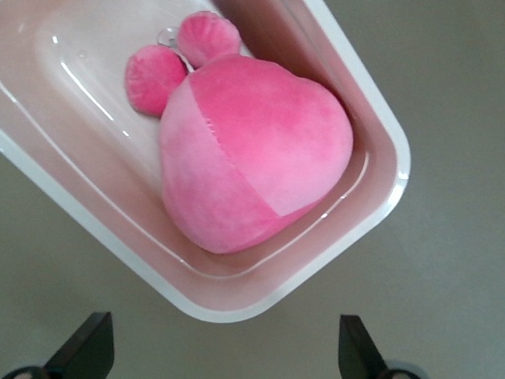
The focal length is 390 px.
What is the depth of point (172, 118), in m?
0.315
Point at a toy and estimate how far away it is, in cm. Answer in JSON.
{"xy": [256, 139], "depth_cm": 29.5}
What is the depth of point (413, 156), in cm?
47.7
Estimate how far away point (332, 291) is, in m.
0.518
